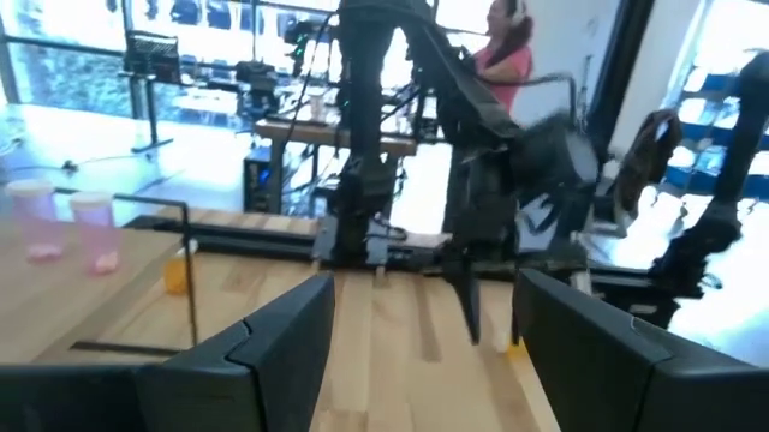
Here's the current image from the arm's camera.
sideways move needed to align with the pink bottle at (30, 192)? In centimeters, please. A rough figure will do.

27 cm left to line up with the pink bottle at (30, 192).

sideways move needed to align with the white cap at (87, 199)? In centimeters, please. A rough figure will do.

23 cm left to line up with the white cap at (87, 199).

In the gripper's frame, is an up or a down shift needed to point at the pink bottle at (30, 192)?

To aim directly at the pink bottle at (30, 192), the end effector must shift, in its own frame, down.

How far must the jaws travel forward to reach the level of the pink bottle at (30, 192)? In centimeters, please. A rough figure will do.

About 17 cm, forward only.

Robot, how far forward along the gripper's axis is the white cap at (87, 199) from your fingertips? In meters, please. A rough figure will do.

0.17 m ahead.

